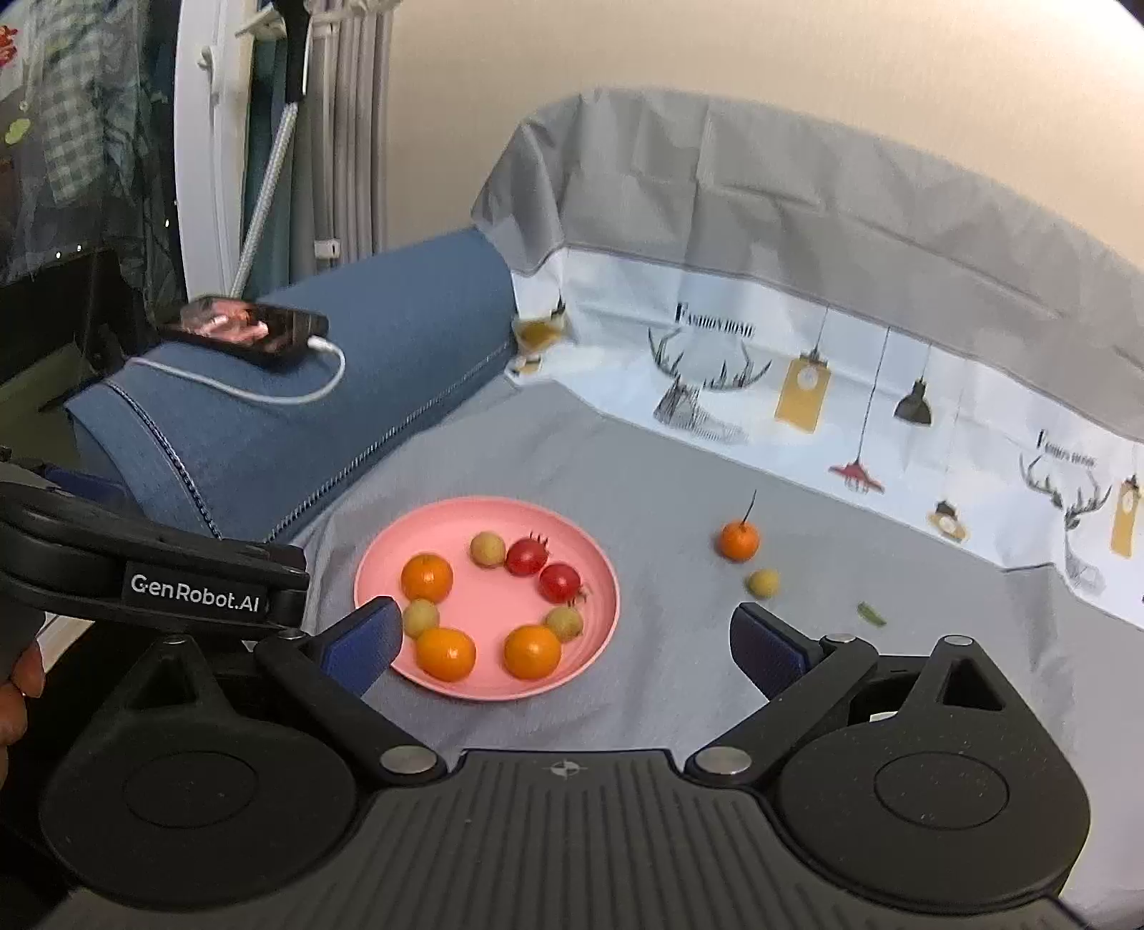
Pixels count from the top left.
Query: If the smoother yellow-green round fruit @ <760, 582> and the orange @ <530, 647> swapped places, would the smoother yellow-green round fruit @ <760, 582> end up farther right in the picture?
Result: no
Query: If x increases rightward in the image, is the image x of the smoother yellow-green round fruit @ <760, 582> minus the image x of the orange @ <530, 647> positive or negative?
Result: positive
